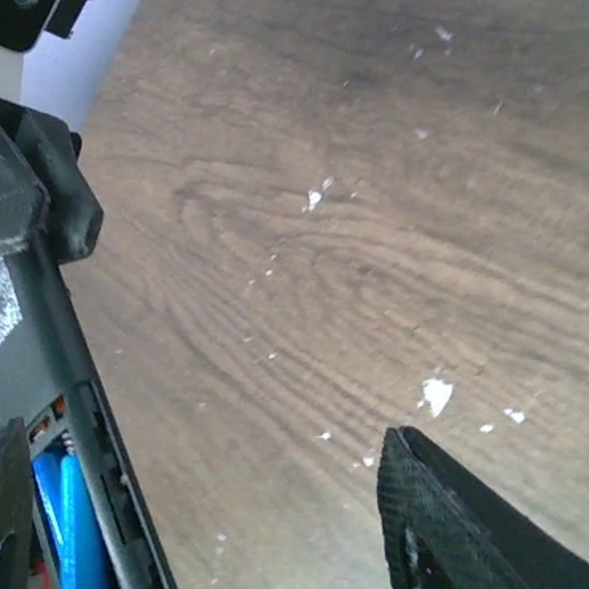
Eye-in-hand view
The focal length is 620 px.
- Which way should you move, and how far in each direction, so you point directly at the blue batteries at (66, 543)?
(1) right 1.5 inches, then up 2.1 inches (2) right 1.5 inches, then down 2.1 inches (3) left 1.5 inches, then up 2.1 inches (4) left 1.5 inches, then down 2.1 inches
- 4
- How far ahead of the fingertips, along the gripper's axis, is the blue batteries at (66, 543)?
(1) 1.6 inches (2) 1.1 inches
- 2
